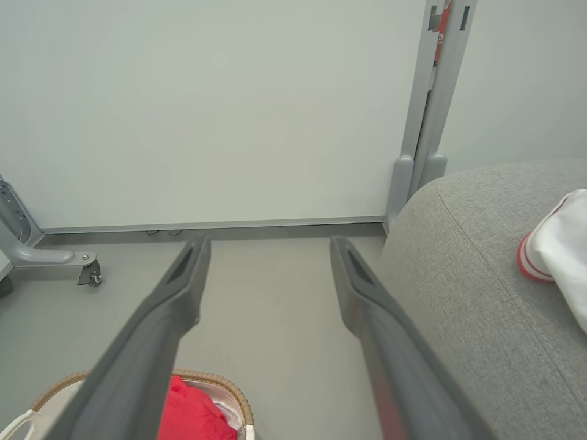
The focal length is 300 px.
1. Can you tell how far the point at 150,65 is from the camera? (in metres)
Close to 0.531 metres.
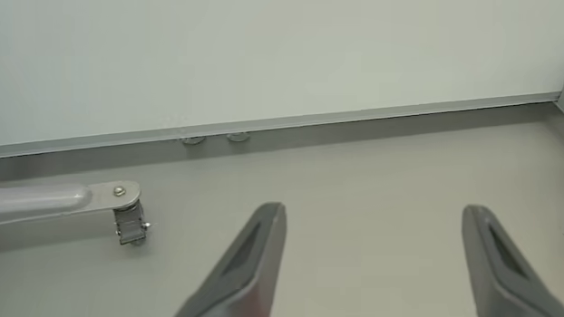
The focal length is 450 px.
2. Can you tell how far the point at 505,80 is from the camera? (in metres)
Close to 0.704 metres.
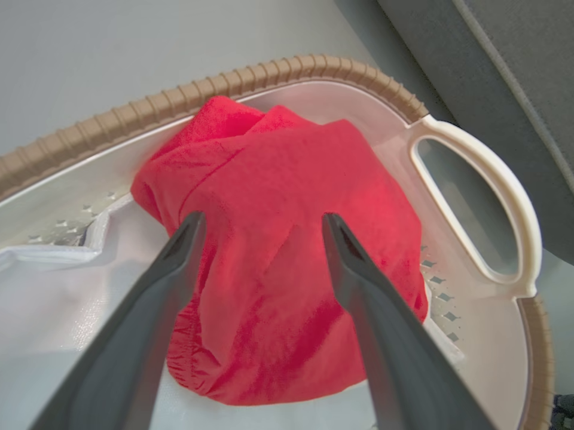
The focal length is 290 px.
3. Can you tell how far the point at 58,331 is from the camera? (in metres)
Close to 0.141 metres.
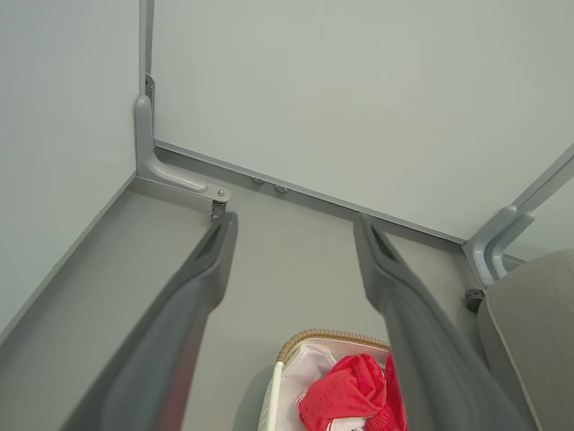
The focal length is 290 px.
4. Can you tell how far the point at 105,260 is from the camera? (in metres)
Close to 0.563 metres.
